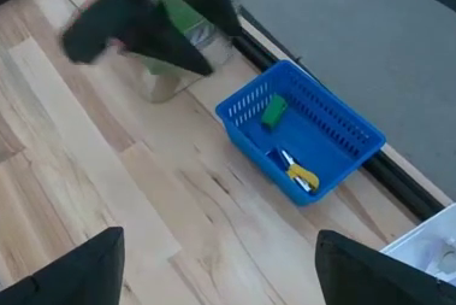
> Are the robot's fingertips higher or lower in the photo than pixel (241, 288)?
higher
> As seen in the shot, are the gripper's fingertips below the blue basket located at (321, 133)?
yes
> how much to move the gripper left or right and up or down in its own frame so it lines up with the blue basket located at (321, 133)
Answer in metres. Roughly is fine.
0.16 metres right / 0.06 metres down
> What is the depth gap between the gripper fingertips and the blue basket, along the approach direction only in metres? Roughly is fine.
about 0.37 metres
